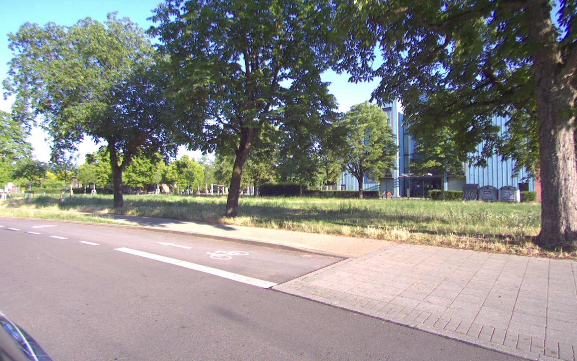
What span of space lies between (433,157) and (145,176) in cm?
5871

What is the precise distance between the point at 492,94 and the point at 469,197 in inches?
844

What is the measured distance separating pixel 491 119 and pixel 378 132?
20.6 meters

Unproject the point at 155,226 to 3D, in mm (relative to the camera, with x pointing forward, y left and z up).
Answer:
(11609, 4691, -1582)

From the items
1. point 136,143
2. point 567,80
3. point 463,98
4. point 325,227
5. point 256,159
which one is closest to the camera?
point 567,80

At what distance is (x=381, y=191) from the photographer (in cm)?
4966

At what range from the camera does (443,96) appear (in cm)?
988

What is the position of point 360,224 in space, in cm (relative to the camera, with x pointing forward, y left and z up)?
(1067, -233, -137)

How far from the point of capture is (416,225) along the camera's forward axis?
1044 cm

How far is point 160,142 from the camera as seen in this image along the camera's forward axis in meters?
20.3

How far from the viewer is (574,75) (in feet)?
20.8

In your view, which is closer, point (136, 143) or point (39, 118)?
point (39, 118)

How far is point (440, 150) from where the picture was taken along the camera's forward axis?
29.6 meters

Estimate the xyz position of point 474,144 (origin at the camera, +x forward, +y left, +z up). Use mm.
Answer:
(12252, -6904, 1289)

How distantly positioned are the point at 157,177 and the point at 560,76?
65.7 m

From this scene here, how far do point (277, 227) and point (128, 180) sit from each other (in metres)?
68.5

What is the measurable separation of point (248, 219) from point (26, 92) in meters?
12.4

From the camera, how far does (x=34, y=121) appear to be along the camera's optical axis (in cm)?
1654

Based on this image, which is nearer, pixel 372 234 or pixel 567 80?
pixel 567 80

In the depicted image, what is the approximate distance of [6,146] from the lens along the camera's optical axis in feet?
143

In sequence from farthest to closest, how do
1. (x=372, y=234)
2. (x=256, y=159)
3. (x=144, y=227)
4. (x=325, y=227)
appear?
(x=256, y=159) → (x=144, y=227) → (x=325, y=227) → (x=372, y=234)

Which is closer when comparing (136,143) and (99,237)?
(99,237)

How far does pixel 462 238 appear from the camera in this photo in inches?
294
